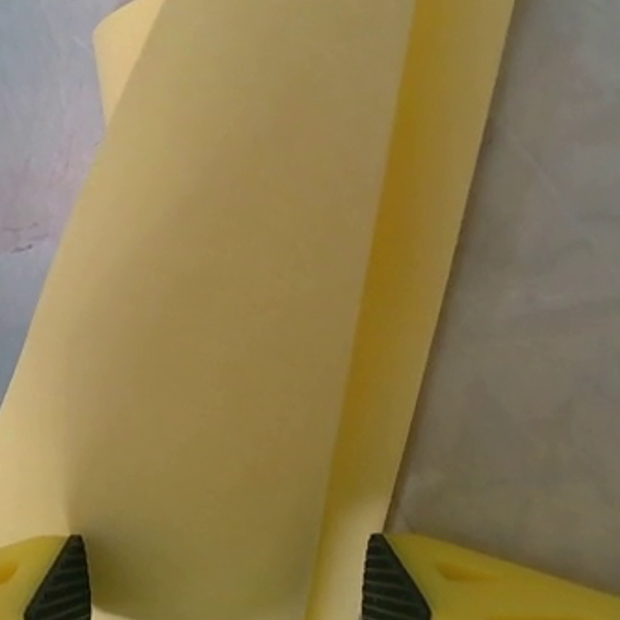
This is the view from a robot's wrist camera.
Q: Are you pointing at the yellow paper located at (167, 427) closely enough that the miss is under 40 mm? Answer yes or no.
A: Yes.
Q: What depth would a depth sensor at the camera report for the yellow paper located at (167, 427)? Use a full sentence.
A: The estimated depth of the yellow paper located at (167, 427) from the camera is 92 mm.
